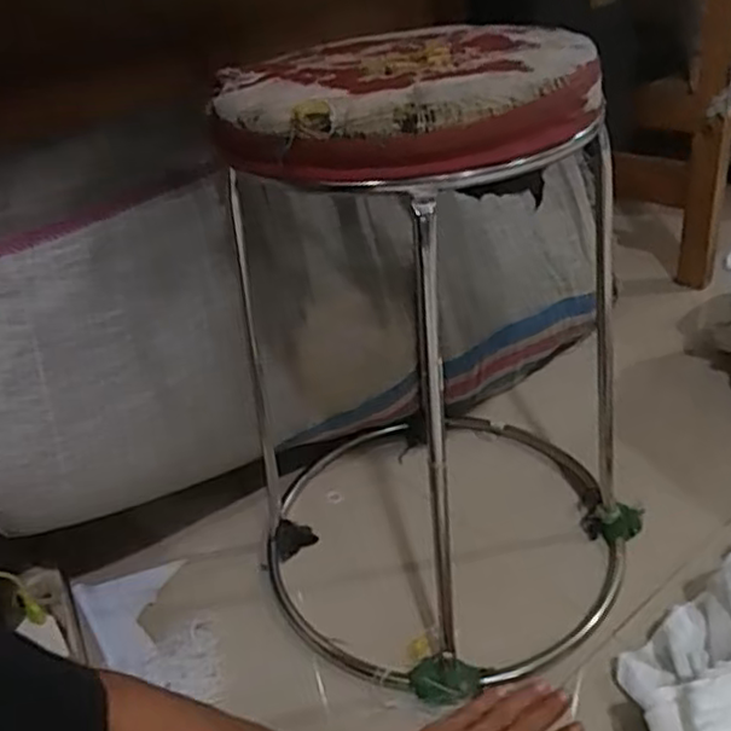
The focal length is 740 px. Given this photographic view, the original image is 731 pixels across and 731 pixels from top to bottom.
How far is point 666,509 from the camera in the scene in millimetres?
781

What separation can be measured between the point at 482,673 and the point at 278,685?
17.5 centimetres

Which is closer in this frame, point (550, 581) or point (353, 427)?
point (550, 581)

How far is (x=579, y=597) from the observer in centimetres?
70.1

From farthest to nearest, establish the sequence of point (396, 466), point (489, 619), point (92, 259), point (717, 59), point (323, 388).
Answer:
point (717, 59) → point (396, 466) → point (323, 388) → point (489, 619) → point (92, 259)

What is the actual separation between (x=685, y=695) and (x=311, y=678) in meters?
0.305

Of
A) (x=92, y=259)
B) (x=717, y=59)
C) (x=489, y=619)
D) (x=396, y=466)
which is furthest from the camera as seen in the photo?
(x=717, y=59)

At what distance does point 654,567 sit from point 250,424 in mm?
409

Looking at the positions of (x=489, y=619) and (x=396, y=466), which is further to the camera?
(x=396, y=466)

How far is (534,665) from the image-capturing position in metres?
0.640

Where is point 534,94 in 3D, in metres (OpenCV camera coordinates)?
(0.097, -0.157, 0.420)

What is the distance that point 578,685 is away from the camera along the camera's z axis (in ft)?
2.068

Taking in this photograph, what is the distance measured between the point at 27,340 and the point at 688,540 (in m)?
0.631

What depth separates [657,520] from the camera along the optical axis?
2.522 feet

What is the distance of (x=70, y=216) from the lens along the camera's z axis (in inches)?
22.38

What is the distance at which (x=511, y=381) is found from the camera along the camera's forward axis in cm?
96.8

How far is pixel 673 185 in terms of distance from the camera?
3.702 ft

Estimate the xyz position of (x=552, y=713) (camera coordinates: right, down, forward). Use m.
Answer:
(0.145, 0.268, 0.601)

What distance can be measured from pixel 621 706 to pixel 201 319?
469 millimetres

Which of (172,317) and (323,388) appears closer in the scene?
(172,317)

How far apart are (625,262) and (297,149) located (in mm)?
977

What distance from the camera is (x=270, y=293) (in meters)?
0.728

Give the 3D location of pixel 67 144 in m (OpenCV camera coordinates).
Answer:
(-0.250, -0.186, 0.602)
